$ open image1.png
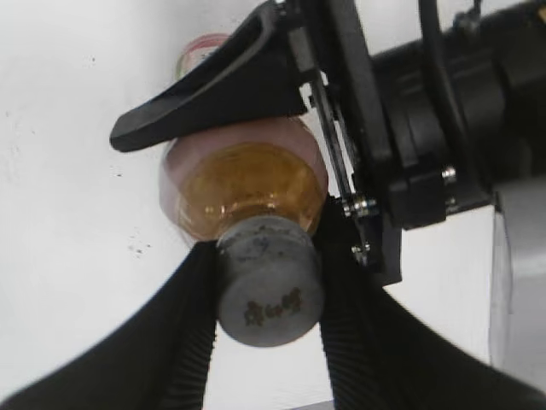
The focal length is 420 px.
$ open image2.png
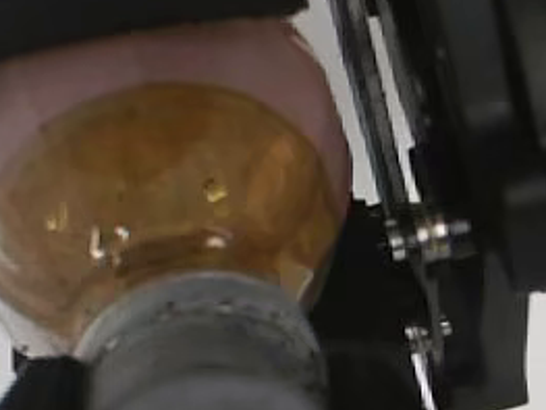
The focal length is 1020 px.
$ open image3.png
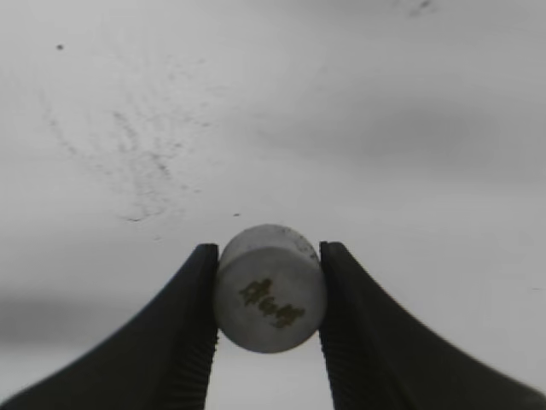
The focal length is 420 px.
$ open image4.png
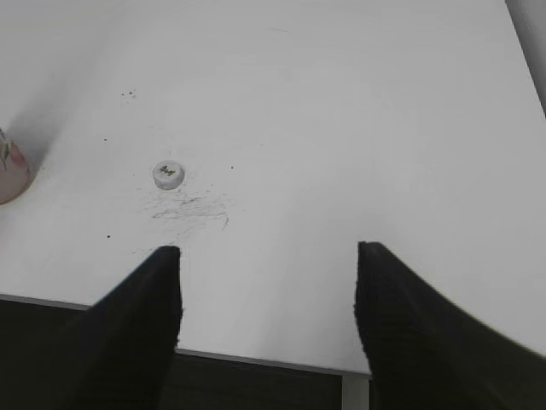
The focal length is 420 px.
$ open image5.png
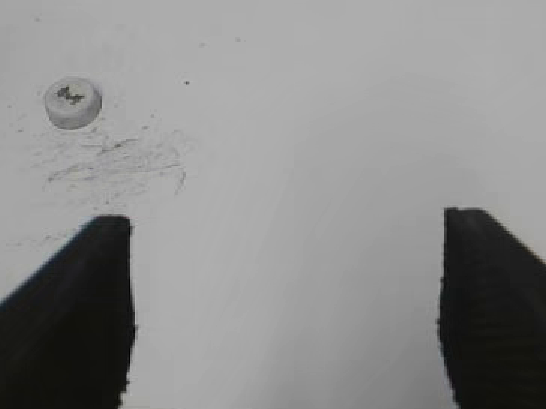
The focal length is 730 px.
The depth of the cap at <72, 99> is 42.1 centimeters.
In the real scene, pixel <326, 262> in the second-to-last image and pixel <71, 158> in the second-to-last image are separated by 29.1 centimeters, point to point.
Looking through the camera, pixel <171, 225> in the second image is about 12.7 centimeters away.
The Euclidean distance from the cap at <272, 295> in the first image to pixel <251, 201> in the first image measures 3.6 centimeters.
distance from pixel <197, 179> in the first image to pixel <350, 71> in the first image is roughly 5.8 centimeters
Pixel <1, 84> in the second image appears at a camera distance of 13.6 centimeters.
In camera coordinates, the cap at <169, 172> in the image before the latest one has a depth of 42.6 centimeters.
